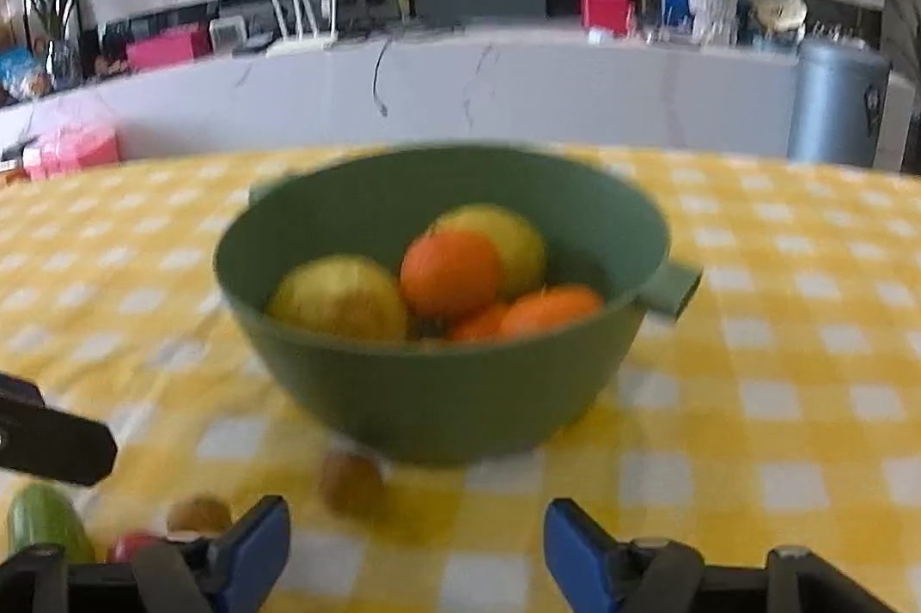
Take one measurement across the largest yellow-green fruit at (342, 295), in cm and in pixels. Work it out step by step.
Physical size: about 5.6 cm
Opposite edges: (277, 288), (403, 302)
Apparent size = sqrt((403 - 277)^2 + (302 - 288)^2) = 127 px
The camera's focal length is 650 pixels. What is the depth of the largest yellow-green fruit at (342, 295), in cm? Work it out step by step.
Depth = focal length * physical size / apparent size = 650 * 5.6 / 127 = 28.7 cm
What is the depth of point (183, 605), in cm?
7.5
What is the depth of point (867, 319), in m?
0.317
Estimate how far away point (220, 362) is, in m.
0.334
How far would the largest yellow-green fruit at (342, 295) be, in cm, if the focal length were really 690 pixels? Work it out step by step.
Depth = focal length * physical size / apparent size = 690 * 5.6 / 127 = 30.4 cm
